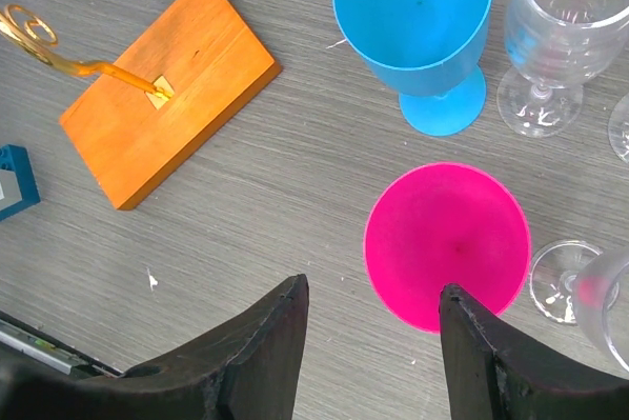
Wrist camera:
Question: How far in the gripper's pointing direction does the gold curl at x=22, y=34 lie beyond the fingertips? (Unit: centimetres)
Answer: Estimated 20 cm.

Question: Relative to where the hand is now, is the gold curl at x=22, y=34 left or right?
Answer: For the gold curl at x=22, y=34, it's left.

